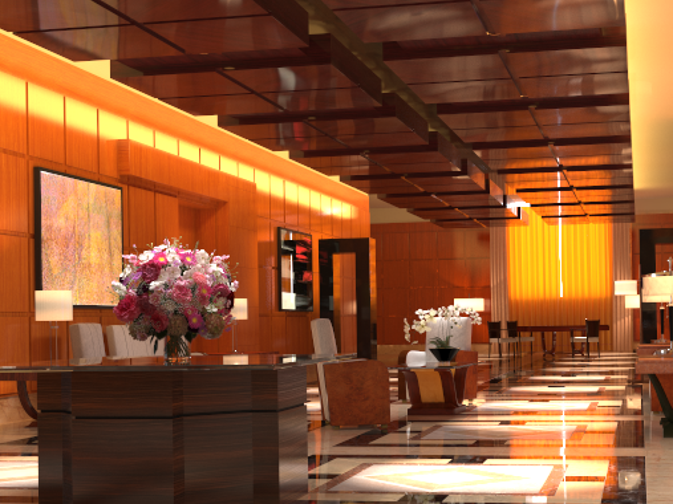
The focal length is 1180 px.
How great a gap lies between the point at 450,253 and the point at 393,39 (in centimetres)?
2360

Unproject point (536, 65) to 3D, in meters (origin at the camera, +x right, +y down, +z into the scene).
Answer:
(1.86, -1.73, 10.93)

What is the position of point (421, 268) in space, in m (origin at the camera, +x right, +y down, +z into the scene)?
(2.43, 0.48, 33.44)

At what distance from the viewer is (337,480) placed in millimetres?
6850

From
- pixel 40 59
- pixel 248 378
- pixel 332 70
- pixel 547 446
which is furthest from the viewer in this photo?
pixel 40 59

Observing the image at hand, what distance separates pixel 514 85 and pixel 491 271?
69.4 feet

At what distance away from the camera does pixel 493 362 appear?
24.9 meters

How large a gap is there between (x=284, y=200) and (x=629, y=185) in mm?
6303

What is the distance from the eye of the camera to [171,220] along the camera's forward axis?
623 inches

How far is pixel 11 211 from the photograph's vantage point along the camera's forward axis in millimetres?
11857

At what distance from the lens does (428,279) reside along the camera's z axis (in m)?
33.4

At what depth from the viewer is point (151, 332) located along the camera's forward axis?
6216 millimetres

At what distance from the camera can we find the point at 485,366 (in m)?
22.9

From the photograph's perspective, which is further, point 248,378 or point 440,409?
point 440,409

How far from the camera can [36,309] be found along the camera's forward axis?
36.3 feet

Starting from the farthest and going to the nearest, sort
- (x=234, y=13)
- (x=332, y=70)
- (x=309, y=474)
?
(x=332, y=70) → (x=234, y=13) → (x=309, y=474)

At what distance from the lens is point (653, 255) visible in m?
20.6

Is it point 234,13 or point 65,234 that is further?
point 65,234

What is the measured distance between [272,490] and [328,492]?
1.90 ft

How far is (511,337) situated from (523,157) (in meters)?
12.5

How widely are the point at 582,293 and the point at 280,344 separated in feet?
46.4

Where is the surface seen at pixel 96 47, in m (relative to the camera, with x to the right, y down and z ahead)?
(-2.01, -1.72, 10.11)
